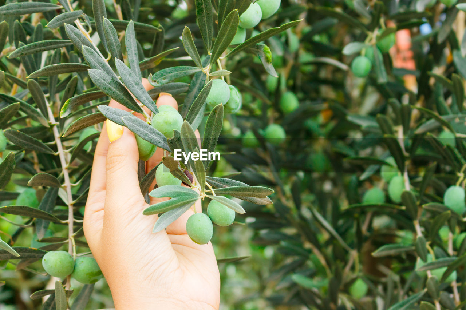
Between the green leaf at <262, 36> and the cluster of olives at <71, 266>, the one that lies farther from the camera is the cluster of olives.
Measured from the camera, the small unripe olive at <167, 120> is 291 millimetres away.
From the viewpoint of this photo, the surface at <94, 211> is 348 millimetres away.
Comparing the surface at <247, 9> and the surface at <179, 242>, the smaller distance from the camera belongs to the surface at <247, 9>.
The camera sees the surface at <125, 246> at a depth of 314 millimetres.
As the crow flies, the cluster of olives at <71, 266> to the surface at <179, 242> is 82 millimetres.
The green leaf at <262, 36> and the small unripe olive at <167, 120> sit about 83 millimetres from each other.
